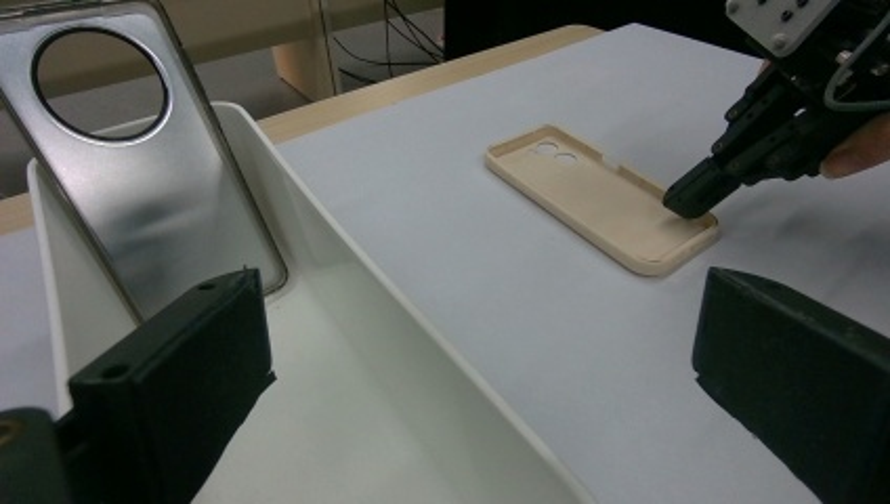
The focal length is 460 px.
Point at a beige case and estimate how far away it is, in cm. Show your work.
Location: (597, 196)
Edge pixels: (500, 145), (693, 255)
Apparent span = sqrt((693 - 500)**2 + (255 - 145)**2) = 222 px
Actual span ~ 17.1 cm
Distance from the camera = focal length * actual span / apparent span = 460 * 17.1 / 222 = 35.4 cm
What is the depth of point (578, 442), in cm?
20.7
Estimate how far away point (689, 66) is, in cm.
52.0
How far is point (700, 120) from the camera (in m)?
0.430
